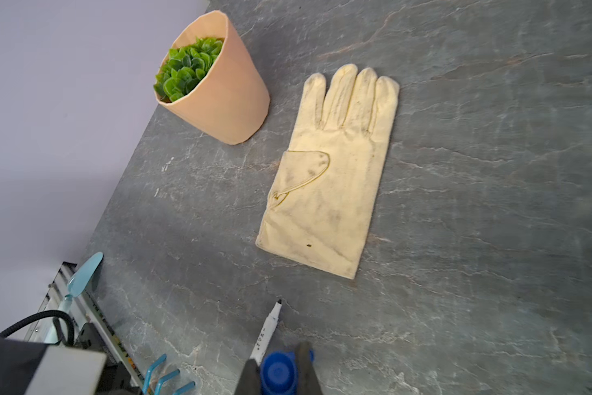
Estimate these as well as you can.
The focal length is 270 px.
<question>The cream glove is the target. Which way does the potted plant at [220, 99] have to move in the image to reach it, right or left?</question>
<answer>Right</answer>
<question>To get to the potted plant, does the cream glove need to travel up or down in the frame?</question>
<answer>Up</answer>
